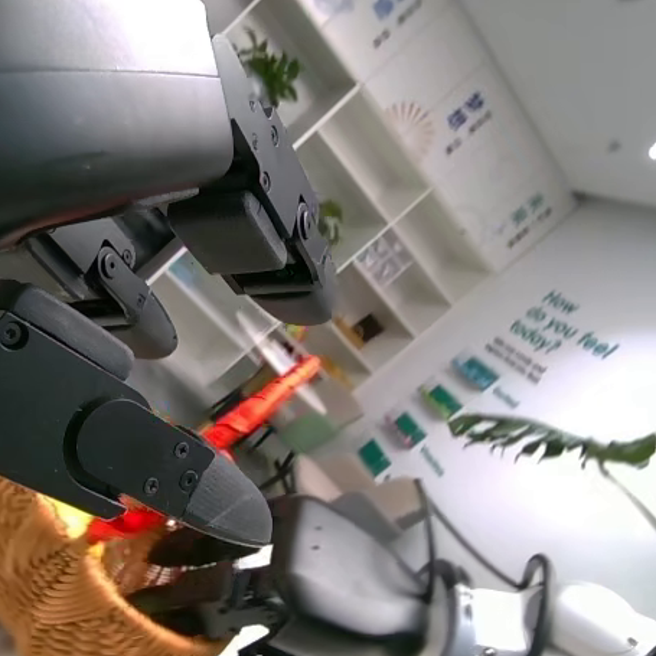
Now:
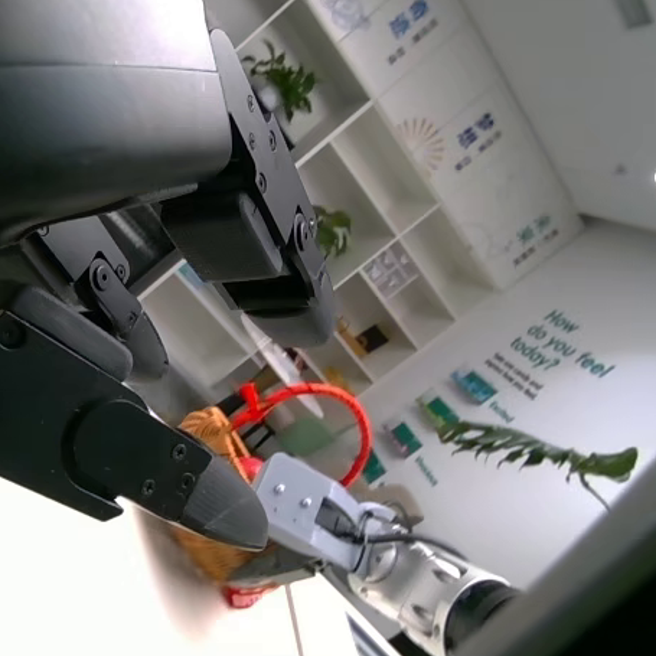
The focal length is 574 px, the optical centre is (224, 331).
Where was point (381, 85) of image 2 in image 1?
[367, 70]
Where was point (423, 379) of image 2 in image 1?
[423, 368]
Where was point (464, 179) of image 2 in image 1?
[456, 162]
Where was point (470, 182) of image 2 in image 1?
[462, 165]
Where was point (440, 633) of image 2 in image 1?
out of view
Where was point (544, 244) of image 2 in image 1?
[537, 224]
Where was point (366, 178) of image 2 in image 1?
[356, 165]
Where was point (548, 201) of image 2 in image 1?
[541, 180]
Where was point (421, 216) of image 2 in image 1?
[413, 202]
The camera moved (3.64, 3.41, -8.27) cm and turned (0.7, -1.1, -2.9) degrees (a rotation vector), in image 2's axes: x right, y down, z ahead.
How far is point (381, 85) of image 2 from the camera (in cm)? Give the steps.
In image 1: (367, 70)
Lens distortion: small
Corrected for the turn = (367, 70) rotated by (-0.7, 1.1, 2.9) degrees = (391, 85)
Parallax in x = 391 − 381 = 10 px
Pixels from centre = 391 − 224 = 167 px
Depth = (focal length × move right − pixels from centre × move ahead) ÷ parallax = (574 × 3.64 − 167 × (-8.27)) ÷ 10 = (2089.36 − (-1381.09)) ÷ 10 = 3470.45 ÷ 10 = 347.0 cm
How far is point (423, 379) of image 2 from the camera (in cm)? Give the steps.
In image 1: (423, 368)
Lens distortion: small
Corrected for the turn = (423, 368) rotated by (-0.7, 1.1, 2.9) degrees = (433, 386)
Parallax in x = 433 − 423 = 10 px
Pixels from centre = 433 − 224 = 209 px
Depth = (focal length × move right − pixels from centre × move ahead) ÷ parallax = (574 × 3.64 − 209 × (-8.27)) ÷ 10 = (2089.36 − (-1728.43)) ÷ 10 = 3817.79 ÷ 10 = 381.8 cm
